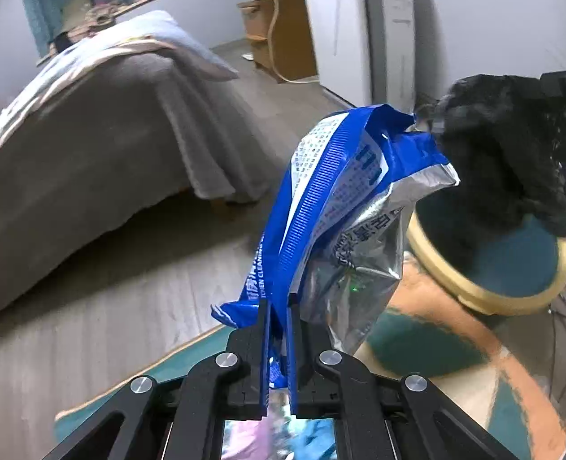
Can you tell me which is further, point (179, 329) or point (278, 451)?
point (179, 329)

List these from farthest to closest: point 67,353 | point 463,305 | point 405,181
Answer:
1. point 67,353
2. point 463,305
3. point 405,181

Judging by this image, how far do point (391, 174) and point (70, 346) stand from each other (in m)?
0.818

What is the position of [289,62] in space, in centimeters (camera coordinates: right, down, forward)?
(3.3, -87.2, 125.4)

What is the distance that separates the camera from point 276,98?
120.8cm

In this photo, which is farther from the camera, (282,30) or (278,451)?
(282,30)

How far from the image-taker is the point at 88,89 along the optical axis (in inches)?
15.38

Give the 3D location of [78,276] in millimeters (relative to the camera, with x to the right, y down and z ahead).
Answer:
(-640, 142, 682)

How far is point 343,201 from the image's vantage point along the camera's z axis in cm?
11.1

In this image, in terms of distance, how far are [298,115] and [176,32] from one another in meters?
0.662

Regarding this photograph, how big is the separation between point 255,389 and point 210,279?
56.6cm

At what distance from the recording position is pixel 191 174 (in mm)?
508

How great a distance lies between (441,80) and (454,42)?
170 mm

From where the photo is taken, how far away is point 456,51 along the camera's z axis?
62.5cm

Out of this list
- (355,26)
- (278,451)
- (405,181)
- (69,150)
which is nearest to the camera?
(405,181)

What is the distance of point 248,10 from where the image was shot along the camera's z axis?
1.190 m

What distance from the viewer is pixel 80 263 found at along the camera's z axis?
0.715 m

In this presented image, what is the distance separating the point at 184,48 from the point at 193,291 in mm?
533

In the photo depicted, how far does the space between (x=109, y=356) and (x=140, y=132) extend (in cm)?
50.7

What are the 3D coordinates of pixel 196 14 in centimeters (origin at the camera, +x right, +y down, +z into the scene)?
(-86.4, -218.8, 205.3)

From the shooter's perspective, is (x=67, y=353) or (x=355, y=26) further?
(x=355, y=26)

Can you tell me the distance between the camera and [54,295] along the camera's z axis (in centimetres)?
64.9

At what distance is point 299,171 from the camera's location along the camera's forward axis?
0.119m
